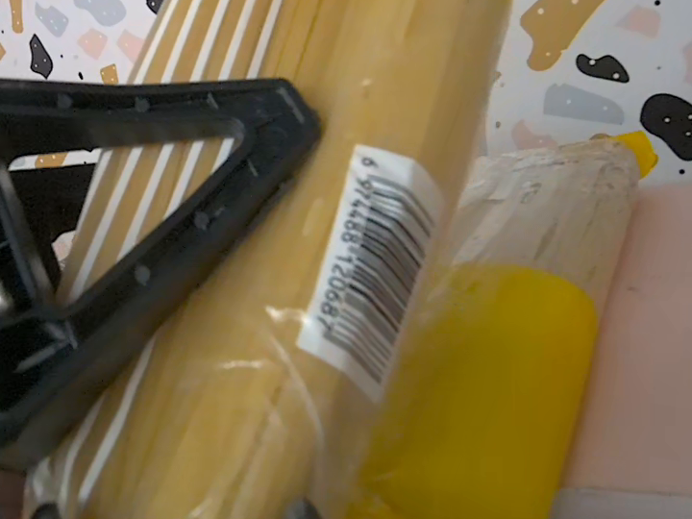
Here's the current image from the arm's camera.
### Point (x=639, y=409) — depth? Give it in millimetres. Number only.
199

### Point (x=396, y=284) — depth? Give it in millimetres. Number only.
121

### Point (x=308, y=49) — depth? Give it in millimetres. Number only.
131

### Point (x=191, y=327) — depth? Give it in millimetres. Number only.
109

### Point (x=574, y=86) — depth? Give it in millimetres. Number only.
474

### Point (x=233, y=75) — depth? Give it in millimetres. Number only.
127

